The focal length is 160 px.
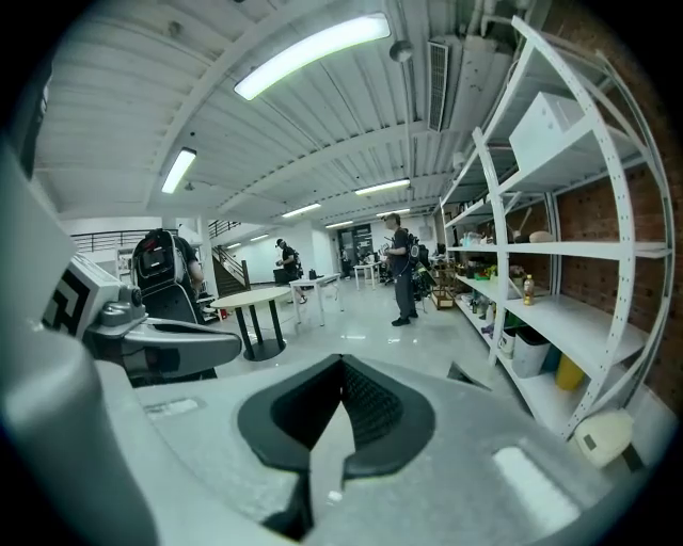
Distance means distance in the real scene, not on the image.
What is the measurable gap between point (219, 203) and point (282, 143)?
7.999 ft

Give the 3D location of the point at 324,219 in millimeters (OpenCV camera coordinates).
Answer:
(-590, -1798, 5017)

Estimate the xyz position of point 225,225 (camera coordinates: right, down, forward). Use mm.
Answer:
(-3906, -1647, 4562)

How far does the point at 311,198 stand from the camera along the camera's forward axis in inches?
165.98

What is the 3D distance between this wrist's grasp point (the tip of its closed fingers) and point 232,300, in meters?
1.99

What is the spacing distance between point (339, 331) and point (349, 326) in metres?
0.18

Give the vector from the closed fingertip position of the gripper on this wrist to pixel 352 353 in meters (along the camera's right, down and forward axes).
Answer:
(0.110, 0.810, 1.565)

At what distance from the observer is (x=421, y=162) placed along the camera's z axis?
2.84m

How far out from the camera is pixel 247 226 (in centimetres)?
452.4

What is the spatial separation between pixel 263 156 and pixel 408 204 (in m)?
4.51

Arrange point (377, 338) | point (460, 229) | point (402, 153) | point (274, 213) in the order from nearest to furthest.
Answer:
point (377, 338) < point (402, 153) < point (460, 229) < point (274, 213)

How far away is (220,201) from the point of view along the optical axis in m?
3.08

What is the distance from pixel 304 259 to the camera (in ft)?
15.76

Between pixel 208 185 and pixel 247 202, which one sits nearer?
pixel 208 185

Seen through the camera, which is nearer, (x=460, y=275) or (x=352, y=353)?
(x=352, y=353)

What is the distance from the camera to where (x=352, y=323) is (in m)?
2.49

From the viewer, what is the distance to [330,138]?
2.01m

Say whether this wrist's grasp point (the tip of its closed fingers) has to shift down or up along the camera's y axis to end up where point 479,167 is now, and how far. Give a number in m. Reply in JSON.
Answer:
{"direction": "up", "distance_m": 1.160}

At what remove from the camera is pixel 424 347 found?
1556mm

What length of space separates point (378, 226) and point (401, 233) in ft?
9.80

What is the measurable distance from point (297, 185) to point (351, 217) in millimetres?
2147

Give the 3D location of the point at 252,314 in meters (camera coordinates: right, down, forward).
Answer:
(-1.219, 0.524, 1.972)

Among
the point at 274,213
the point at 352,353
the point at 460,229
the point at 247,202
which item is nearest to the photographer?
the point at 352,353

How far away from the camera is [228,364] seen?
1540 mm

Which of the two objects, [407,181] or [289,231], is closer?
[407,181]

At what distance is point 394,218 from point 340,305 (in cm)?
190.6

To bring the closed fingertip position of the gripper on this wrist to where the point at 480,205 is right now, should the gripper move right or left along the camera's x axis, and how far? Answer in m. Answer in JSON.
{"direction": "right", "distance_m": 1.239}
